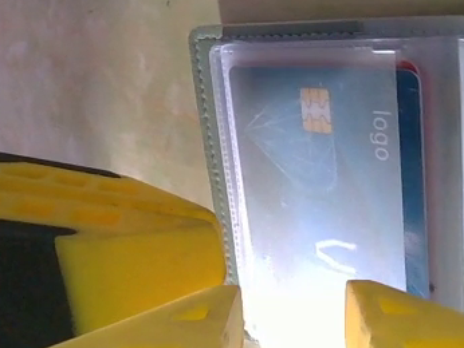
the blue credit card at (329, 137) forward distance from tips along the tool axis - 1.6 inches
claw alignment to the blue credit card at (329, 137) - 0.3 inches to the right / 0.5 inches up
